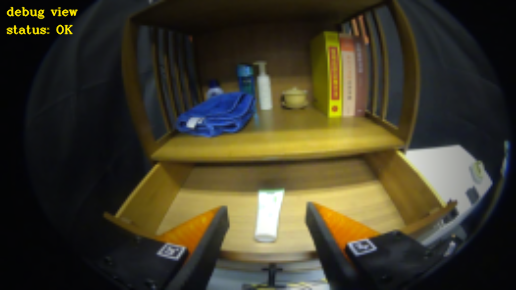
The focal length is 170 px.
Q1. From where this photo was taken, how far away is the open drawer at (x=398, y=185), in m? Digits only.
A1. 0.234

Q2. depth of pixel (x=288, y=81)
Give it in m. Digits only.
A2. 0.540

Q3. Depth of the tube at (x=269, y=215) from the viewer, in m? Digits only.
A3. 0.270

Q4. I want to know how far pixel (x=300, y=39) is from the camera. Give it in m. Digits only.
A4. 0.462

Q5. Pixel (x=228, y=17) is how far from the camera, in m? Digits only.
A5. 0.361

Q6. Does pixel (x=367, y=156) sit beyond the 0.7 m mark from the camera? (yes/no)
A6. no

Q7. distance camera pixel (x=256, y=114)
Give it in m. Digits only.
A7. 0.518

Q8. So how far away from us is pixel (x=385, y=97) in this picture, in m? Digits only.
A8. 0.287

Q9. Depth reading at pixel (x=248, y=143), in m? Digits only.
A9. 0.334

